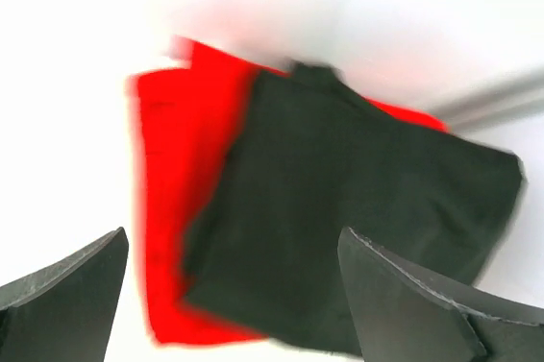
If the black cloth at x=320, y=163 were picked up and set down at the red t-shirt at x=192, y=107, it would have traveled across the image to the left.
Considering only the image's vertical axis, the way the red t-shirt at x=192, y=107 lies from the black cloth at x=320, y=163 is up.
